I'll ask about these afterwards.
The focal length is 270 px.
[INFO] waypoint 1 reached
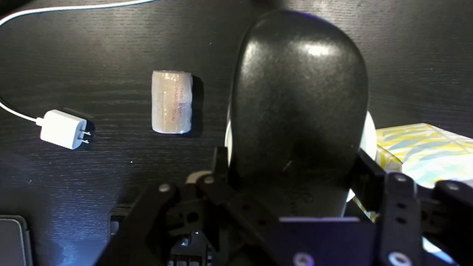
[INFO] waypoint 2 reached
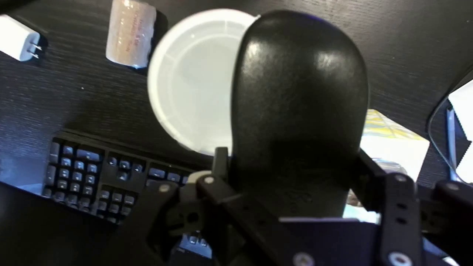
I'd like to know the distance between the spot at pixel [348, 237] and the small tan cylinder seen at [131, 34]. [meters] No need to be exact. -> approx. 0.33 metres
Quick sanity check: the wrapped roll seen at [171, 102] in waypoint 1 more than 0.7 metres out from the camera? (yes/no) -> no
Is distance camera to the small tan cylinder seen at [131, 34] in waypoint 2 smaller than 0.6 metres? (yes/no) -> yes
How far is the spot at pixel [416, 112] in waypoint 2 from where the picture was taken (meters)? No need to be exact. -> approx. 0.43 metres
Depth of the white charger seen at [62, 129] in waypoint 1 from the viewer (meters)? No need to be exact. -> approx. 0.37 metres
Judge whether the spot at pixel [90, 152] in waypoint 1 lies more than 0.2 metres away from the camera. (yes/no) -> yes
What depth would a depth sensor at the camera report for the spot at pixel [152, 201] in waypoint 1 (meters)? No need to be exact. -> approx. 0.10 metres
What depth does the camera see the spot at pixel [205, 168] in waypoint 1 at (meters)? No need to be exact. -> approx. 0.41 metres
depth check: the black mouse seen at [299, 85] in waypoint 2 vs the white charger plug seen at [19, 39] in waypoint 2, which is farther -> the white charger plug
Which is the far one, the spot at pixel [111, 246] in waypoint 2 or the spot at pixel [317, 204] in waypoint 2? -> the spot at pixel [317, 204] in waypoint 2
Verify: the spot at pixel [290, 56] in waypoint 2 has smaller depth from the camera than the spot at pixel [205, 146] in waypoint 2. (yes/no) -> yes
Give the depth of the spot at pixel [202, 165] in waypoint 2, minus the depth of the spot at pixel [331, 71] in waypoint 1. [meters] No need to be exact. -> 0.32 metres
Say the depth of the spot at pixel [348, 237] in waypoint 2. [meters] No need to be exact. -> approx. 0.09 metres
